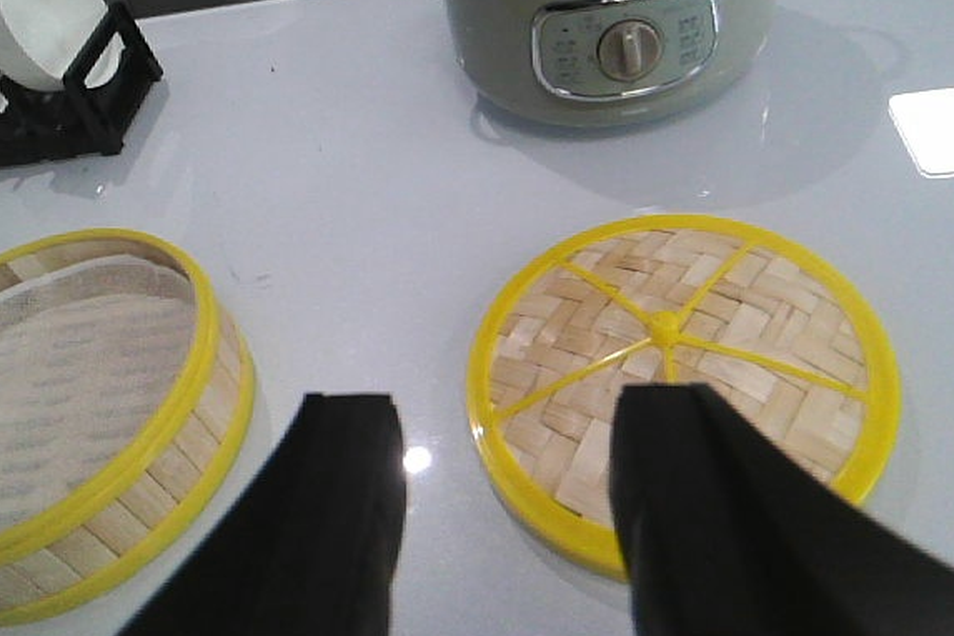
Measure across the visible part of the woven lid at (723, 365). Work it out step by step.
True size ≈ 21.9 cm
Endpoints: (476, 443), (877, 318)
Apparent size = sqrt((877 - 476)^2 + (443 - 318)^2) = 420 px
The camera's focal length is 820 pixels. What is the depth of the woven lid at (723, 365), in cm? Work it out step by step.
Depth = focal length * true size / apparent size = 820 * 21.9 / 420 = 42.8 cm
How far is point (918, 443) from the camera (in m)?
0.402
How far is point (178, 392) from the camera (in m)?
0.417
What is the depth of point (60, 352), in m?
0.502
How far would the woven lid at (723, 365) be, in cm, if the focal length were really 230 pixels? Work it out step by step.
Depth = focal length * true size / apparent size = 230 * 21.9 / 420 = 12.0 cm
